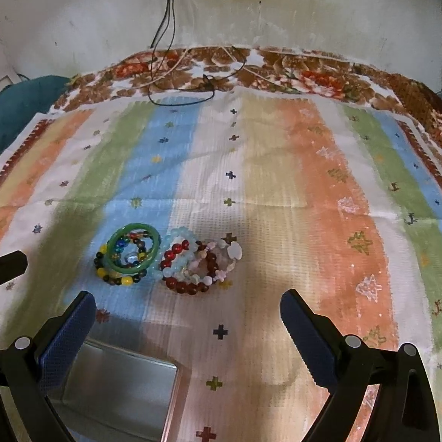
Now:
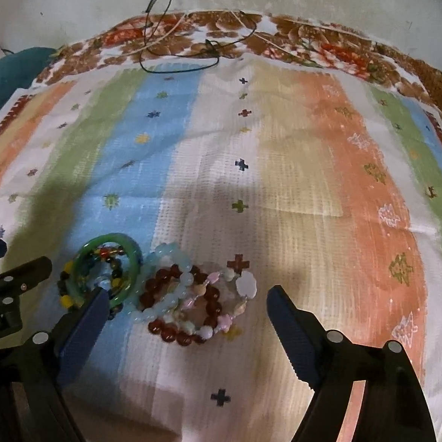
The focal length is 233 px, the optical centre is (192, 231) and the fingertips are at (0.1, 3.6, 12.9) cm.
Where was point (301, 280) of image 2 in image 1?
[274, 250]
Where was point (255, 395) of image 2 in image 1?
[246, 329]
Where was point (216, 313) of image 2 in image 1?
[214, 269]
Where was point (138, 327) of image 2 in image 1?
[158, 284]
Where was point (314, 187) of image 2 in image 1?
[285, 188]
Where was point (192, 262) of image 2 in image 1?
[196, 239]
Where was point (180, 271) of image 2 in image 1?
[189, 243]
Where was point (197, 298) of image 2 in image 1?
[200, 261]
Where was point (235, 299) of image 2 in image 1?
[227, 261]
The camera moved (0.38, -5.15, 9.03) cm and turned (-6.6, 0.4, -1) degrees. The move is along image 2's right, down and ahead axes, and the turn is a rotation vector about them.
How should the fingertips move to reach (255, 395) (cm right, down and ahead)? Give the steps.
Match in image 1: (246, 329)
Lens distortion: too large to triangulate
Depth by eye ≈ 14.5 cm
Right of the camera ≈ 5.0 cm
Down from the camera ≈ 13.0 cm
Offset = (right, down, depth) − fingertips = (5.0, 13.0, 14.5) − (0.1, 3.6, 12.9) = (4.9, 9.4, 1.6) cm
Would closing now pinch that exact spot? no
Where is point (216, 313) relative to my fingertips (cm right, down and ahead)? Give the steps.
Match in image 1: (214, 269)
Lens distortion: small
Without the rotation = (214, 269) rotated by (6.6, -0.4, 1) degrees = (212, 242)
Parallax in y = 242 − 313 = -71 px
Pixels from centre = 242 − 231 = 11 px
Depth = (focal length × move down − pixels from centre × move ahead) ÷ parallax = (233 × (-5.15) − 11 × 9.03) ÷ (-71) = (-1199.95 − 99.33) ÷ (-71) = -1299.28 ÷ (-71) = 18.3 cm
Right of the camera ≈ 2.0 cm
Down from the camera ≈ 6.8 cm
Offset = (right, down, depth) − fingertips = (2.0, 6.8, 18.3) − (0.1, 3.6, 12.9) = (1.9, 3.2, 5.4) cm
Would closing now pinch that exact spot? no
